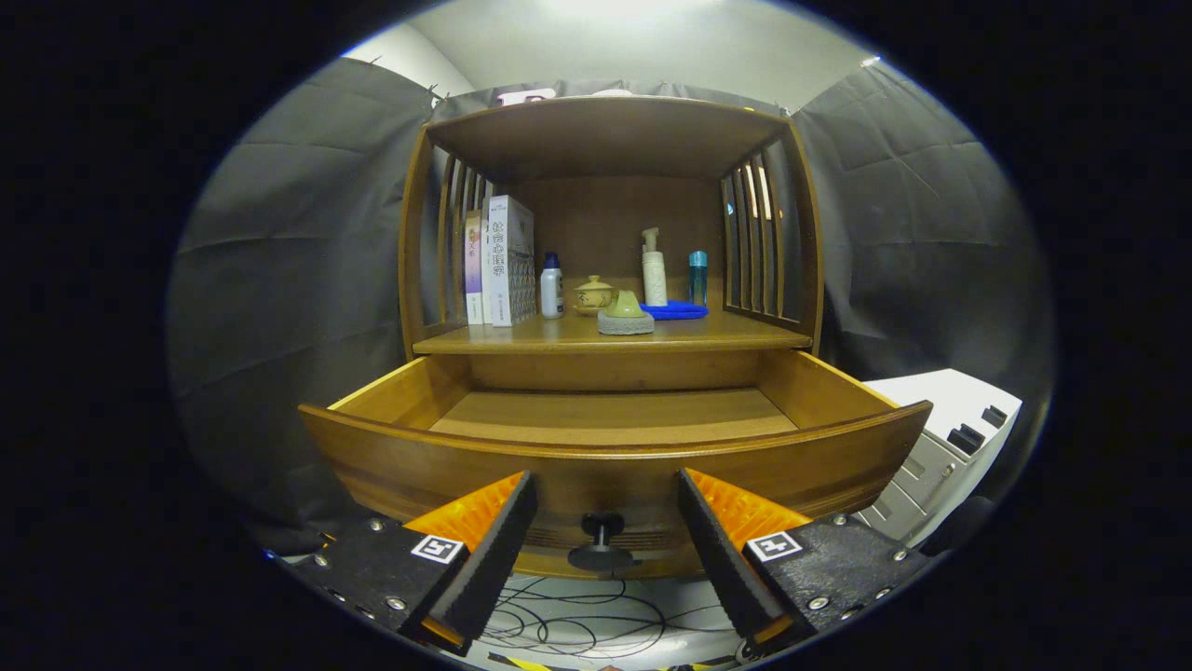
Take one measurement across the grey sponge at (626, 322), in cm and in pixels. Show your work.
Real size: about 7.4 cm
Endpoints: (598, 322), (654, 322)
Apparent size = 654 - 598 = 56 px
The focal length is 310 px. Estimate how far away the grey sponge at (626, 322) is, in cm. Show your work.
Depth = focal length * real size / apparent size = 310 * 7.4 / 56 = 41.0 cm
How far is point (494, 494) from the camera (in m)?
0.120
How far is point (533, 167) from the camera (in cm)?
52.3
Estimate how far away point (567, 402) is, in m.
0.458
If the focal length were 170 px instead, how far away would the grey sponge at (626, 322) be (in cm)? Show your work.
Depth = focal length * real size / apparent size = 170 * 7.4 / 56 = 22.5 cm
